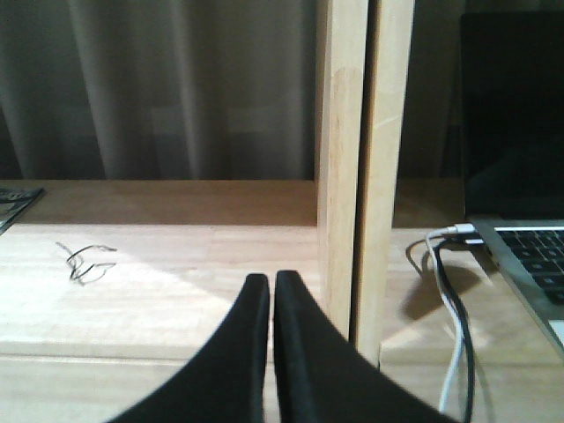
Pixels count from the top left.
Relative to the camera, the laptop at x=529, y=256 sits at a depth of 401 mm.
From the viewpoint of this photo, pixel x=121, y=122 is 655 mm away.
From where the picture was taken, pixel x=463, y=333 is about 327 mm away.
The Euclidean distance from the laptop at x=529, y=256 to pixel x=78, y=85 measures 616 mm.
As for pixel x=400, y=73 and pixel x=162, y=109, the farther away is pixel x=162, y=109.
